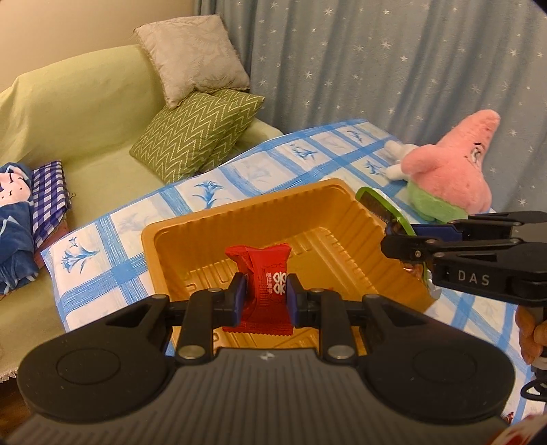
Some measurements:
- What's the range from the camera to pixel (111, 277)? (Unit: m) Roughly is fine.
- ~0.26 metres.
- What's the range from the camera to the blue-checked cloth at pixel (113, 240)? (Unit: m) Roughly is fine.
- ~0.30 metres.
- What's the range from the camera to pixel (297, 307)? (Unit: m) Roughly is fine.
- ~0.10 metres.
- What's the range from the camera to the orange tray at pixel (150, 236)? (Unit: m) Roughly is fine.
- ~0.24 metres.
